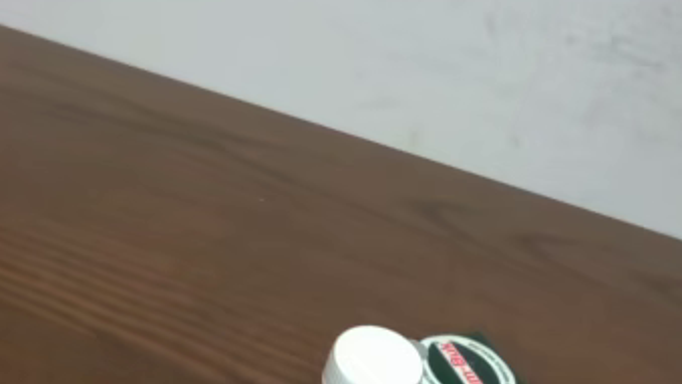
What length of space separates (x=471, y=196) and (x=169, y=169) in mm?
256

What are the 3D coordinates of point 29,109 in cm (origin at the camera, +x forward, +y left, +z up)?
(53.4, 25.0, 6.5)

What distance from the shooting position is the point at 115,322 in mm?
346

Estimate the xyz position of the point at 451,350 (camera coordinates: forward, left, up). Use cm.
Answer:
(34.1, -5.9, -8.5)

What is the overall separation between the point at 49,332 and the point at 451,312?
0.24m

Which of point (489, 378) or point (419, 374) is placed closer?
point (419, 374)

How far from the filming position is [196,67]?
25.22 inches

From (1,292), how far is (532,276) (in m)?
0.35

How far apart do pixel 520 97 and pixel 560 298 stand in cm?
19.4

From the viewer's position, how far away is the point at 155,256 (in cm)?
40.4

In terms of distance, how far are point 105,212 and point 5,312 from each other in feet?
0.37

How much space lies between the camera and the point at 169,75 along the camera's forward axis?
65.3 cm

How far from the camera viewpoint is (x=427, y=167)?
60.4 cm

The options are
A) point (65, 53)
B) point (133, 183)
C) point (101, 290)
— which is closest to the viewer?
point (101, 290)

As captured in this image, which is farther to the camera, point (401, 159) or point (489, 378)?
point (401, 159)

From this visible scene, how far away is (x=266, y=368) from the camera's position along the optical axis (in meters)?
0.34

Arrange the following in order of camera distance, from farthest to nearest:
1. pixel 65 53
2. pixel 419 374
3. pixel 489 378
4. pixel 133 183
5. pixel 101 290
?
pixel 65 53
pixel 133 183
pixel 101 290
pixel 489 378
pixel 419 374

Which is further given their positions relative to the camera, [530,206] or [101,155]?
[530,206]

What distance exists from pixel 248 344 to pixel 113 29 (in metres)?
0.41

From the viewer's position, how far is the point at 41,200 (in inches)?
16.92

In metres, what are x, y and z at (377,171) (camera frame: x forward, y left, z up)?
(0.576, -0.032, 0.017)

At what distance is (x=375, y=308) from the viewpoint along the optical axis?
1.330 feet

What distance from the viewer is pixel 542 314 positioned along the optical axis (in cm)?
43.8
